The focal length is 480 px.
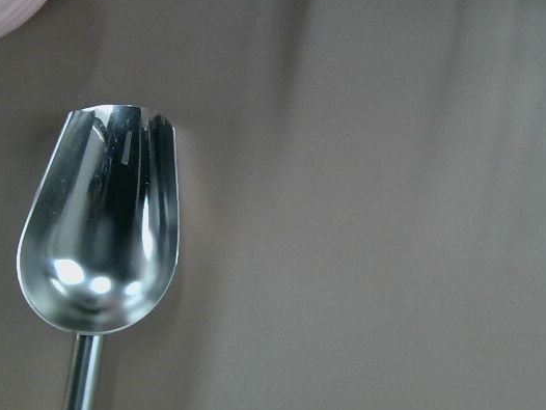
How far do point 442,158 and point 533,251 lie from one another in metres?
0.091

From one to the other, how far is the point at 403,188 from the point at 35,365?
283 millimetres

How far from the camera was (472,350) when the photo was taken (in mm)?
332

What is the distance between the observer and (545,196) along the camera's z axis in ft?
1.060

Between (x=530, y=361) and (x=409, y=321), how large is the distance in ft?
0.296

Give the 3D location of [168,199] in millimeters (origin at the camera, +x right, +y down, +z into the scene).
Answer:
(-66, -3, 308)

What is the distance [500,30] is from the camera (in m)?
0.317

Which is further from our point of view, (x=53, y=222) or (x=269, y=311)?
(x=269, y=311)

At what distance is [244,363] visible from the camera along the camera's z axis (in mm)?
339

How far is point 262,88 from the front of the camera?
0.326 meters

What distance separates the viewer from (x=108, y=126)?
31.6 cm

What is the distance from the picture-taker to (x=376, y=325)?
0.334 metres

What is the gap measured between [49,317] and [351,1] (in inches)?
10.96

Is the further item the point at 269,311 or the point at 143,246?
the point at 269,311

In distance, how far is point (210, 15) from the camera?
1.062 ft

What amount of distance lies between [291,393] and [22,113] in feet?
0.877

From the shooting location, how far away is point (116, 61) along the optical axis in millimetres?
328

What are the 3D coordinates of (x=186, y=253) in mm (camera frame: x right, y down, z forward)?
(-60, 34, 335)

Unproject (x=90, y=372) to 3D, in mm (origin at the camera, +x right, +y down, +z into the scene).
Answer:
(-110, 101, 299)

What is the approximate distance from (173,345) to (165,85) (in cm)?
17.9

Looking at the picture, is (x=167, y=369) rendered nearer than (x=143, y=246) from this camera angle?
No
